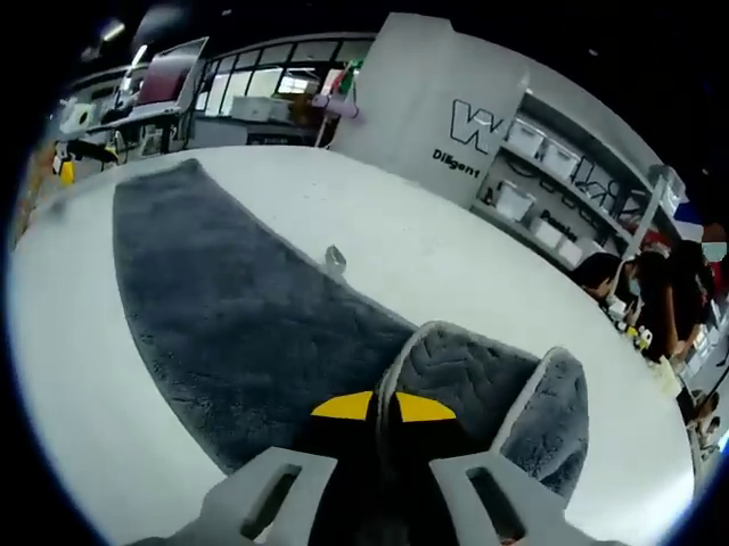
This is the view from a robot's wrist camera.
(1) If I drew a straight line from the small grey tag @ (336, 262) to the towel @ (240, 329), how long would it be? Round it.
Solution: The 3D distance between the small grey tag @ (336, 262) and the towel @ (240, 329) comes to 12 cm.
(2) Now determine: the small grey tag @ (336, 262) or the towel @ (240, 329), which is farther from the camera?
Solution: Between the small grey tag @ (336, 262) and the towel @ (240, 329), the one lying at greater depth is the small grey tag.
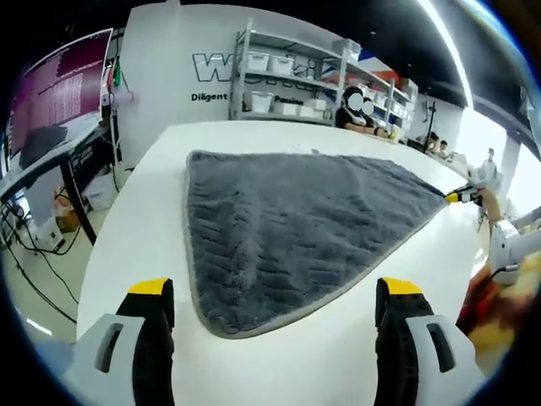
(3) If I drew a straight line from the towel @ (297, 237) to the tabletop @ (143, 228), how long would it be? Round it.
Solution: The 3D distance between the towel @ (297, 237) and the tabletop @ (143, 228) comes to 19 cm.
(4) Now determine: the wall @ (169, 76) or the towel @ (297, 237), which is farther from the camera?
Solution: Between the wall @ (169, 76) and the towel @ (297, 237), the one lying at greater depth is the wall.
